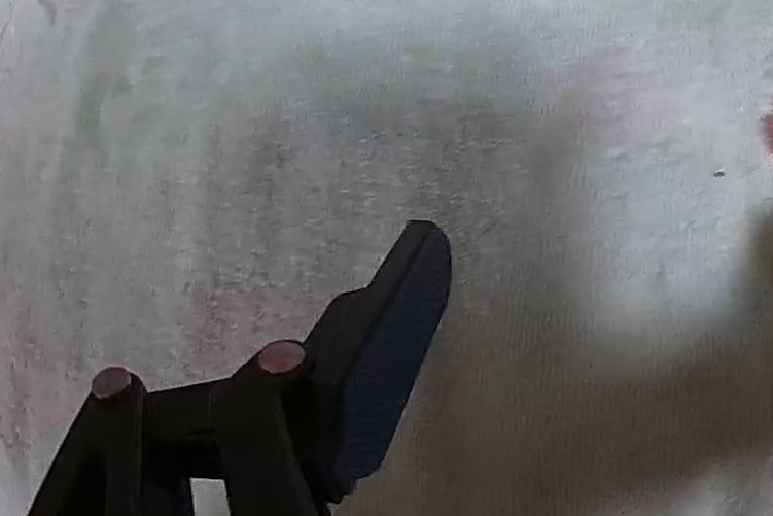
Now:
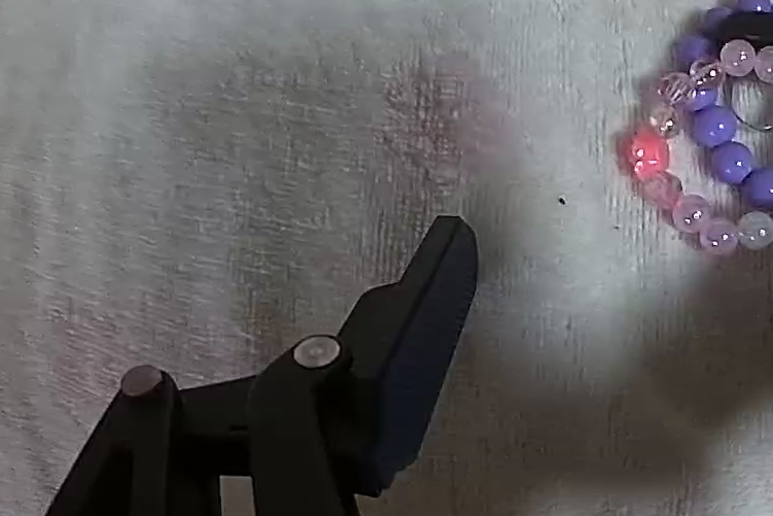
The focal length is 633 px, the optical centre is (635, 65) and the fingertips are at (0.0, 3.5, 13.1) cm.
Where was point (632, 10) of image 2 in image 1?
[772, 10]
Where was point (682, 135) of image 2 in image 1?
out of view
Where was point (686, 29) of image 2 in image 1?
out of view
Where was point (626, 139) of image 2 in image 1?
out of view
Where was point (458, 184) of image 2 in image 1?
[624, 160]
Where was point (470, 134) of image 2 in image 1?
[632, 117]
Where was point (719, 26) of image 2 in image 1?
out of view
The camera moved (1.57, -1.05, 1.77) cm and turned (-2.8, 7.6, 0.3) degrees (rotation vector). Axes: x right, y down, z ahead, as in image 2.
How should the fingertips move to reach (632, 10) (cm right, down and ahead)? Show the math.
In image 1: (772, 10)
Lens distortion: small
Corrected for the turn = (772, 10) rotated by (2.8, -7.6, -0.3) degrees = (686, -20)
Disparity in x = 686 − 632 = 54 px
Pixels from centre = 686 − 635 = 51 px
Depth = (focal length × move right − pixels from centre × move ahead) / disparity = (633 × 1.57 − 51 × 1.77) / 54 = (993.81 − 90.27) / 54 = 903.54 / 54 = 16.7 cm
Right of the camera = (x − centre x) × depth / focal length = (632 − 635) × 16.7 / 633 = -0.1 cm
Down from the camera = (y − centre y) × depth / focal length = (10 − 65) × 16.7 / 633 = -1.5 cm
From the fingertips = (right, down, depth) − fingertips = (-0.1, -1.5, 16.7) − (0.0, 3.5, 13.1) = (-0.1, -5.0, 3.6) cm
Between the fingers? no
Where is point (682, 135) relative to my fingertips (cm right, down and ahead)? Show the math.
In image 1: out of view, so can't triangulate
Estimated depth ≈ 14.2 cm
Right of the camera = (x − centre x) × depth / focal length = (682 − 635) × 14.2 / 633 = 1.1 cm
Down from the camera = (y − centre y) × depth / focal length = (135 − 65) × 14.2 / 633 = 1.6 cm
From the fingertips = (right, down, depth) − fingertips = (1.1, 1.6, 14.2) − (0.0, 3.5, 13.1) = (1.1, -1.9, 1.1) cm
Between the fingers? no
